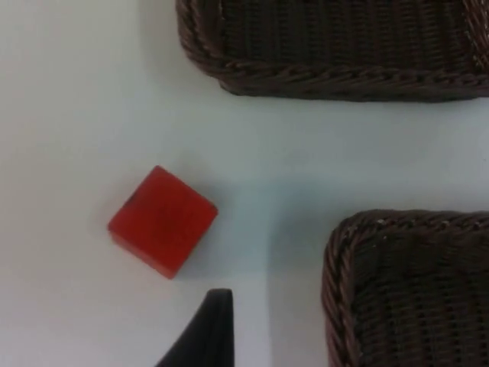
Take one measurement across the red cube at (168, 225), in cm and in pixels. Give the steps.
Physical size: about 4.9 cm
Edge pixels: (130, 198), (195, 245)
Apparent size = sqrt((195 - 130)^2 + (245 - 198)^2) = 80 px
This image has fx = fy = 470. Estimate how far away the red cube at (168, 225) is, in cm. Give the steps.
Depth = focal length * physical size / apparent size = 470 * 4.9 / 80 = 28.8 cm
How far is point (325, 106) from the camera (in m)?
0.383
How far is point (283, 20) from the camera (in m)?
0.381
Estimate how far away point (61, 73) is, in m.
0.348
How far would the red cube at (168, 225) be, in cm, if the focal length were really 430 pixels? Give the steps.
Depth = focal length * physical size / apparent size = 430 * 4.9 / 80 = 26.3 cm
